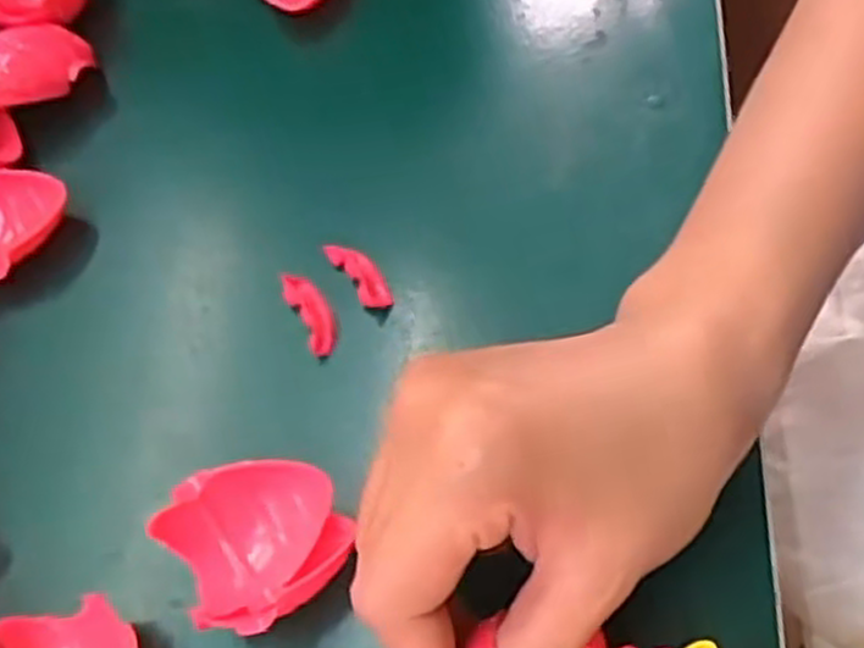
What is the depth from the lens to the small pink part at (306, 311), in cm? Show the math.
Edge pixels: (286, 274), (329, 356)
Real size parallel to the image plane ≈ 3.0 cm
Size in the image = √((329 − 286)² + (356 − 274)²) = 93 px
Focal length ≈ 960 px
Depth = focal length × real size / size in the image = 960 × 3.0 / 93 = 31.0 cm
